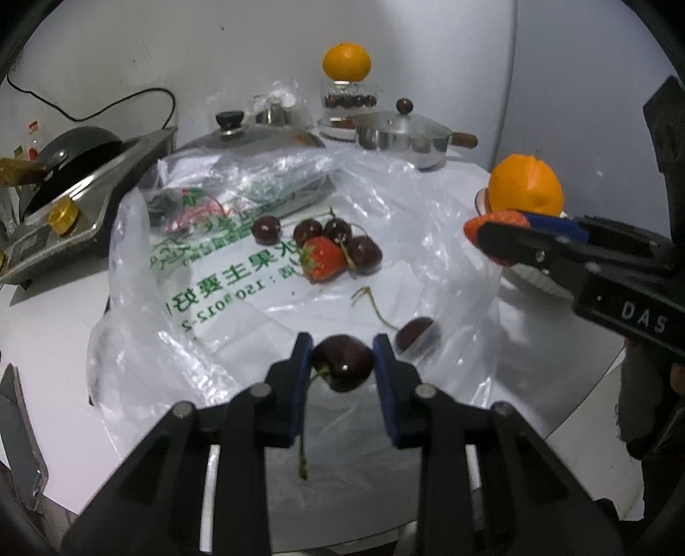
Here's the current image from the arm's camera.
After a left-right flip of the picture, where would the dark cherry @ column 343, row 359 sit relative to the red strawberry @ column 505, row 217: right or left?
right
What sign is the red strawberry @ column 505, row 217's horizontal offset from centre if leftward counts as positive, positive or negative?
negative
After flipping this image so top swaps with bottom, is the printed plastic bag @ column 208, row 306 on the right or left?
left
